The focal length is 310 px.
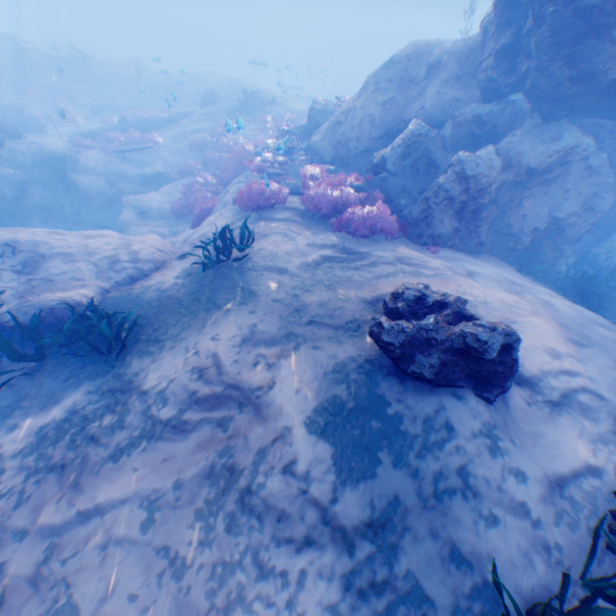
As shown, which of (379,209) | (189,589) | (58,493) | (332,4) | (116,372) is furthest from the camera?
(332,4)

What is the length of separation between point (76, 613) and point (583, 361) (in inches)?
313

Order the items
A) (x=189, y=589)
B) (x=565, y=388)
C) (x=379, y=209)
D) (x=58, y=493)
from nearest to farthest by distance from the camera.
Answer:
(x=189, y=589)
(x=58, y=493)
(x=565, y=388)
(x=379, y=209)

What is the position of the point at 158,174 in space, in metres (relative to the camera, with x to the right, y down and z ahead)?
(-8.29, -7.38, 17.06)

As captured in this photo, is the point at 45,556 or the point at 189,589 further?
the point at 45,556

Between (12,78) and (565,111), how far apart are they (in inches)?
1404

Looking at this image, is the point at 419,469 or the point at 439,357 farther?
the point at 439,357

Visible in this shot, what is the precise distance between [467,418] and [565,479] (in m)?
1.46

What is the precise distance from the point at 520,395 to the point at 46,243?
11.4 m

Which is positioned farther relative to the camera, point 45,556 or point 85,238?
point 85,238

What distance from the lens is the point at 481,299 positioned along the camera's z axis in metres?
6.12

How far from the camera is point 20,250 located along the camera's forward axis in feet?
27.0

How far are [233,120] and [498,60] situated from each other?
55.2ft

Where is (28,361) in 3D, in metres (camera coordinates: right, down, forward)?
(-5.49, 1.05, 6.05)

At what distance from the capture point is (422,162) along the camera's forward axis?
9312 millimetres

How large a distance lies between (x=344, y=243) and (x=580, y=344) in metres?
5.11

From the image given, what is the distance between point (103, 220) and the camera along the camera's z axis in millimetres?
17969

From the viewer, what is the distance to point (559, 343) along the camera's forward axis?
18.1 ft

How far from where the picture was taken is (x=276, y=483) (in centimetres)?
385

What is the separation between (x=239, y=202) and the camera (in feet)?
31.6

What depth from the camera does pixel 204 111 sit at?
869 inches

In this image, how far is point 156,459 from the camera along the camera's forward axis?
425 centimetres

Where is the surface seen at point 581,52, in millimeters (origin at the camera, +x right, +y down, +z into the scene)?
(6157, -5746, 6926)
